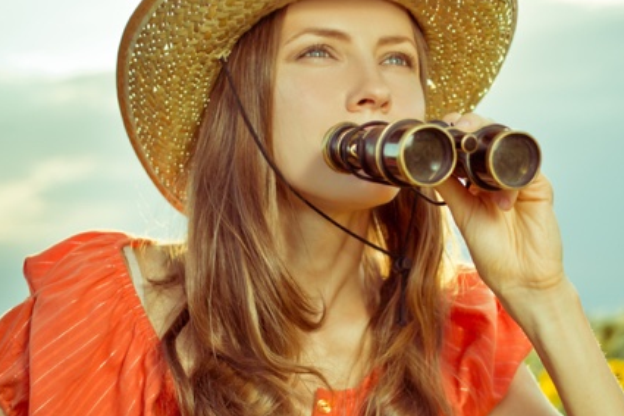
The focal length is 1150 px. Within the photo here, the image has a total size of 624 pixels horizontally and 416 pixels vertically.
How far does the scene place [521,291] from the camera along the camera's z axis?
2.16m

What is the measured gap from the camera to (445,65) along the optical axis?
2769 mm

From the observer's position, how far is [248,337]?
240 centimetres

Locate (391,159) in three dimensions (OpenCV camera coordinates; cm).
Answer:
(13, -8, 188)

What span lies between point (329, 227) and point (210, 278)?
0.27m

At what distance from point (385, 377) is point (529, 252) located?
46cm

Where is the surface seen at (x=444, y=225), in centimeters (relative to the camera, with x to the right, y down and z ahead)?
(31, 4, 269)

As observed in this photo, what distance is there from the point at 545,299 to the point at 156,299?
86 cm

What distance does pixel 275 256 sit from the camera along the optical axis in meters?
2.43

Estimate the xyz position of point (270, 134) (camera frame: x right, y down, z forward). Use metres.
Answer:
(-0.08, -0.15, 2.34)

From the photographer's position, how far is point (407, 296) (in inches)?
101

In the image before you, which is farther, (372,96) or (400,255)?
(400,255)

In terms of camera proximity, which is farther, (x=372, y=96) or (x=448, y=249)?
(x=448, y=249)

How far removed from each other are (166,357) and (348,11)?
80 centimetres

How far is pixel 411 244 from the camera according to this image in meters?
2.64

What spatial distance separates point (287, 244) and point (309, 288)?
0.38ft

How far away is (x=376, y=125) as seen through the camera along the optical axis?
6.69 ft

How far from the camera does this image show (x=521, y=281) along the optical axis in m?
2.16

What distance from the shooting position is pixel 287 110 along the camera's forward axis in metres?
2.29

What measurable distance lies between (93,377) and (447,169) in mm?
912
